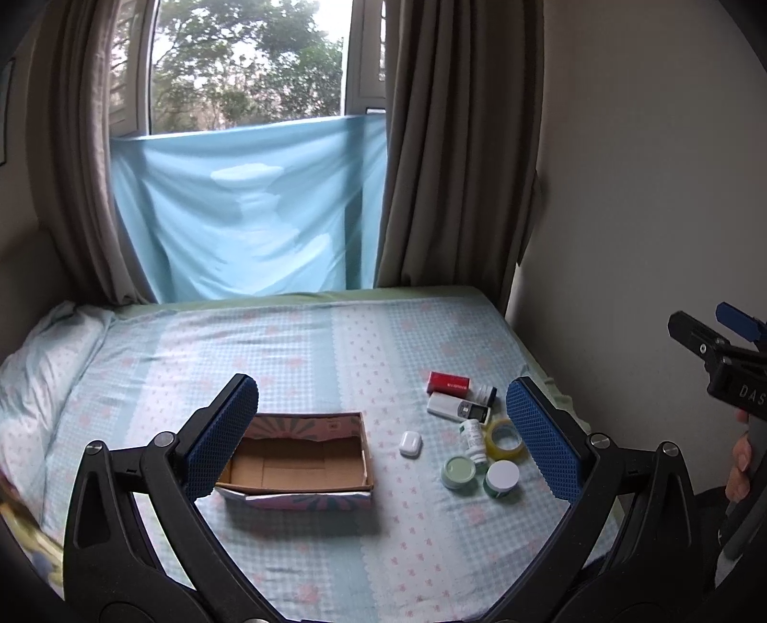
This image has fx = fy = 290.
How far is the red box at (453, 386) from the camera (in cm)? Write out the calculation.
True span: about 11.3 cm
Opposite edges: (427, 383), (469, 388)
Span in pixels = sqrt((469 - 427)^2 + (388 - 383)^2) = 42 px
Depth = focal length * true span / span in pixels = 290 * 11.3 / 42 = 78.0 cm
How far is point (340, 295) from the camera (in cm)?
118.8
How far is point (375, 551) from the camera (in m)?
0.436
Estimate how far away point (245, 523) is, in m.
0.442
